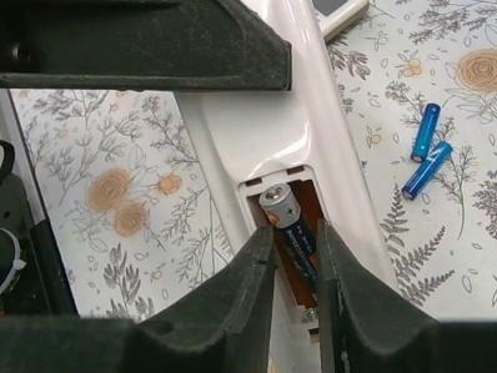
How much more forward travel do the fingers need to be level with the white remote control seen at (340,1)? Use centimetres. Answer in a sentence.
The white remote control seen at (340,1) lies ahead of the gripper tips, along the gripper axis, by 28.0 centimetres.

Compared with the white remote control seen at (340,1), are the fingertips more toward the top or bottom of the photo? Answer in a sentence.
The fingertips are closer to the bottom edge than the white remote control seen at (340,1).

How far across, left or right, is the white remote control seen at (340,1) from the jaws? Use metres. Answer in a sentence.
The side offset from the fingertips to the white remote control seen at (340,1) works out to 0.032 metres right.

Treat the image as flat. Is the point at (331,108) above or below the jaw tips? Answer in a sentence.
In the image, the point at (331,108) is above the jaw tips.

